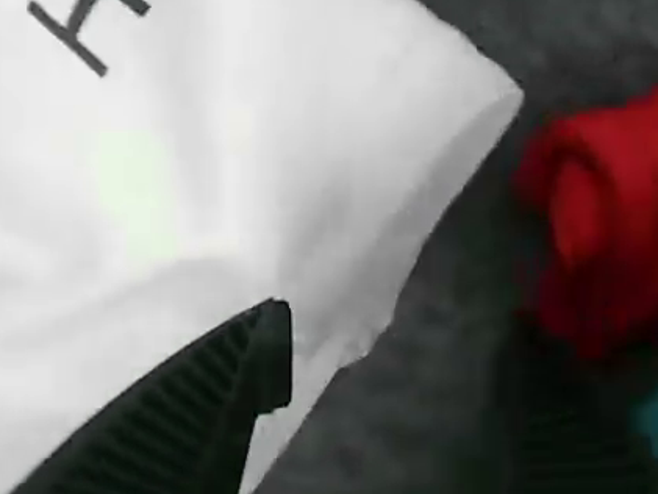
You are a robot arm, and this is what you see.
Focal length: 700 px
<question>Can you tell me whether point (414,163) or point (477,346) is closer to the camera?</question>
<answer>point (414,163)</answer>
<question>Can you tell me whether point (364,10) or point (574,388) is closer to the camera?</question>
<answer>point (574,388)</answer>
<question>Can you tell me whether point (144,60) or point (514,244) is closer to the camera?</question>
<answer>point (144,60)</answer>
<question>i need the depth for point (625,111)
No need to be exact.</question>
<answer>0.14m</answer>
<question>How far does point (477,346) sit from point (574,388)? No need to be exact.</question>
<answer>0.07m</answer>
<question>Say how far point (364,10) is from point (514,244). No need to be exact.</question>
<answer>0.07m</answer>
